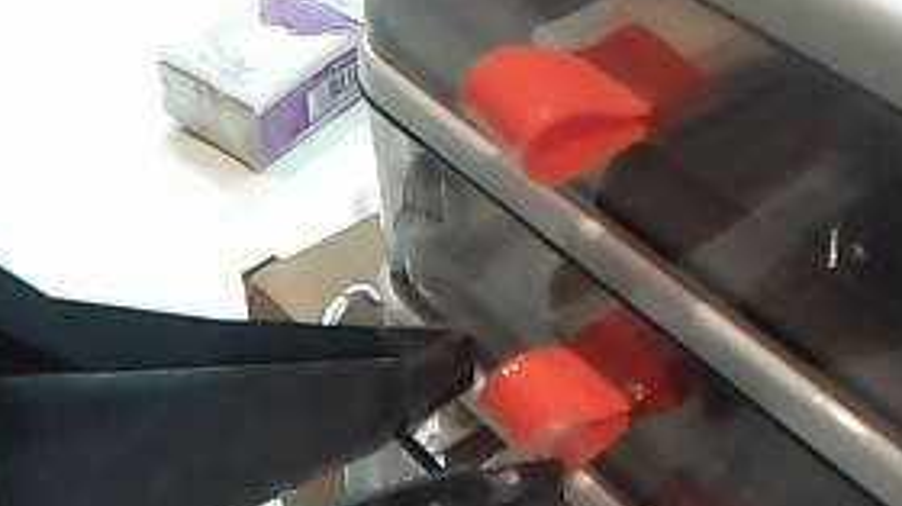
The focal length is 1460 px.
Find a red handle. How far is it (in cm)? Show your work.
Position in the image: (562, 404)
Endpoints: (507, 360), (600, 454)
Span in the image = sqrt((600 - 507)^2 + (454 - 360)^2) = 132 px
Real span: about 1.8 cm
Distance from the camera = focal length * real span / span in the image = 1460 * 1.8 / 132 = 19.9 cm
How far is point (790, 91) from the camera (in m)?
0.154
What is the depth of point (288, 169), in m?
0.525
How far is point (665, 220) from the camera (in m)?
0.182
